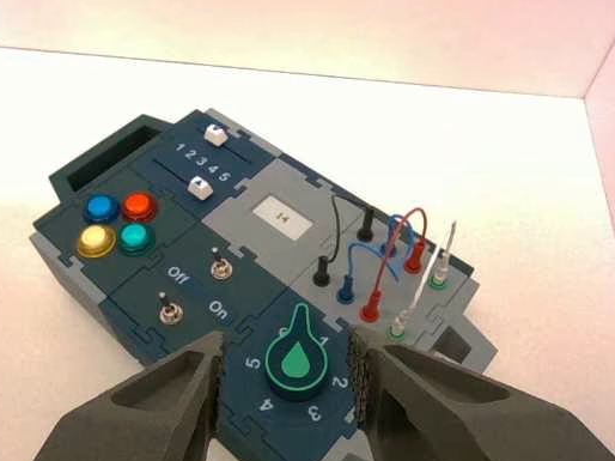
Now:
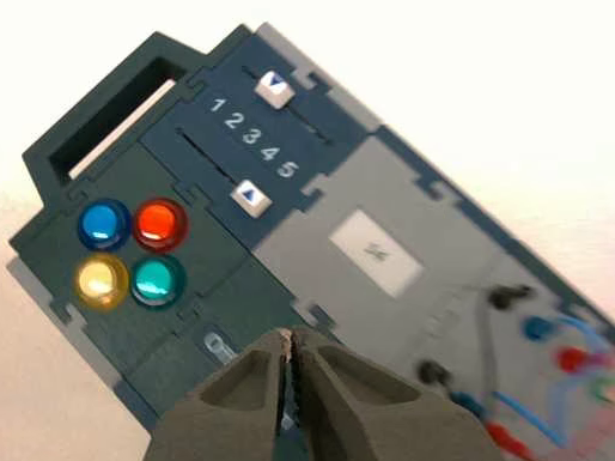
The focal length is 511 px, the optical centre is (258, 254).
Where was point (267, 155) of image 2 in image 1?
[211, 170]
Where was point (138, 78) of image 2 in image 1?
[129, 136]
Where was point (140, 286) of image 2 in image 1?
[124, 241]
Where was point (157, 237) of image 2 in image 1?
[137, 213]
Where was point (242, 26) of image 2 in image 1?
[196, 110]
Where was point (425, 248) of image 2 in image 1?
[313, 213]
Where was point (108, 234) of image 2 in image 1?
[104, 212]
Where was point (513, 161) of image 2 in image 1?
[383, 200]
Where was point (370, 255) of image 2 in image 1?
[278, 219]
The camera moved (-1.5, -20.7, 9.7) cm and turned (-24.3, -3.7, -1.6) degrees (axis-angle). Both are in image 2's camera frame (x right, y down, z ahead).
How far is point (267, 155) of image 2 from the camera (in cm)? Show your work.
Same point in image 1: (211, 170)
Lens distortion: small
Corrected for the turn = (211, 170) rotated by (24.3, 3.7, 1.6) degrees = (245, -86)
Disparity in y = -86 - 155 = -241 px
Pixels from centre = -86 - 254 = -340 px
Depth = (focal length · move down - pixels from centre · move ahead) / disparity = (511 · (-20.7) - (-340) · 9.7) / (-241) = (-10577.7 - (-3298)) / (-241) = -7279.7 / (-241) = 30.2 cm
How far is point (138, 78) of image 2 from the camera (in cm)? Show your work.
Same point in image 1: (129, 136)
Lens distortion: small
Corrected for the turn = (129, 136) rotated by (24.3, 3.7, 1.6) degrees = (147, -135)
Disparity in y = -135 - 78 = -213 px
Pixels from centre = -135 - 254 = -389 px
Depth = (focal length · move down - pixels from centre · move ahead) / disparity = (511 · (-20.7) - (-389) · 9.7) / (-213) = (-10577.7 - (-3773.3)) / (-213) = -6804.4 / (-213) = 31.9 cm
